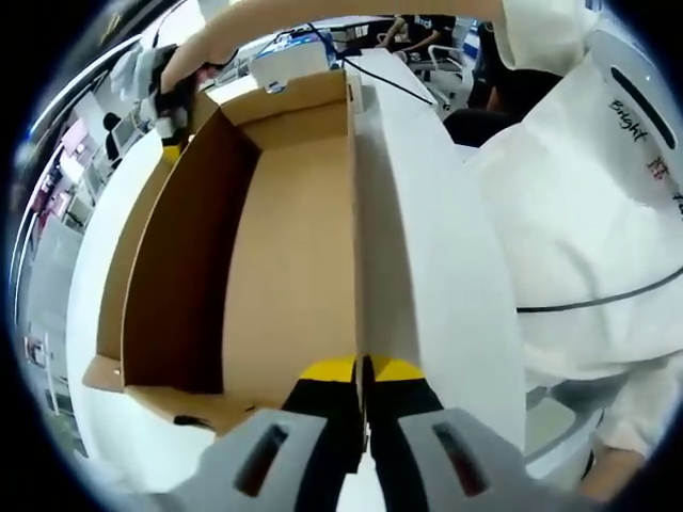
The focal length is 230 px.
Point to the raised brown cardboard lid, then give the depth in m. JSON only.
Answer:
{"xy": [288, 245], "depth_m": 0.192}

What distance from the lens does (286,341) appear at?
15.8 centimetres

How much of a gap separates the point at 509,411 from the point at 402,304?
0.132m

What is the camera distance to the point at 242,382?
146 millimetres

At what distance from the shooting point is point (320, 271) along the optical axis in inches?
7.01

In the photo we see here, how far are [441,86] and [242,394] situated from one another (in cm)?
152.7

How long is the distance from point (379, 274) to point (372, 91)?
12.94 inches

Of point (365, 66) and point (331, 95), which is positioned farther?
point (365, 66)

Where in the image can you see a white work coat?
(576, 213)

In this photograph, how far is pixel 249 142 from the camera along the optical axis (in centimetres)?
23.5

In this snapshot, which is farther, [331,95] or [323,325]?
[331,95]

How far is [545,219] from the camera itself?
0.531 feet

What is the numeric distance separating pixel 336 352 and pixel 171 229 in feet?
0.535

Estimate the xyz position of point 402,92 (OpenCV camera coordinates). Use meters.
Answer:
(0.077, -0.284, 0.301)

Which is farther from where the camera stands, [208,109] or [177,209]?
[208,109]

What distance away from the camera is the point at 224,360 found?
0.154 m

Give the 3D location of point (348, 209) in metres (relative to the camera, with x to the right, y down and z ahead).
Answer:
(-0.009, -0.044, 0.199)

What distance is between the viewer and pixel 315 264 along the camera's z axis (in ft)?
0.595

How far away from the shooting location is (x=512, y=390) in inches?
4.87
